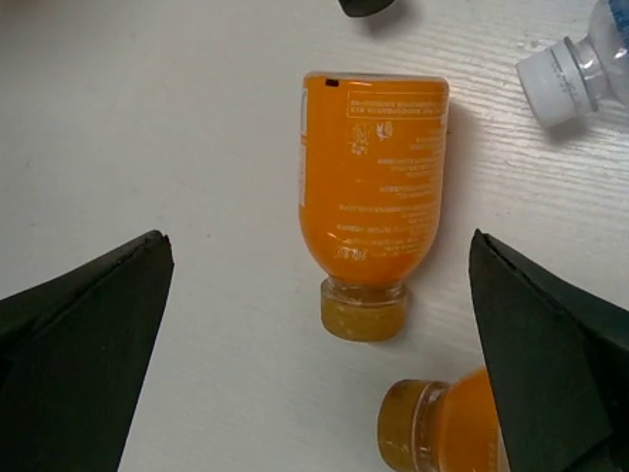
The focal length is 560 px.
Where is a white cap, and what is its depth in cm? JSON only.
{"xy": [551, 80], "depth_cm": 21.6}
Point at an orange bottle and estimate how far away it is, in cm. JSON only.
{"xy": [372, 130], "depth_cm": 21.6}
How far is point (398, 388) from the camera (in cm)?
24.8
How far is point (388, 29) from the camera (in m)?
0.293
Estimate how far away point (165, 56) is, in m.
0.350
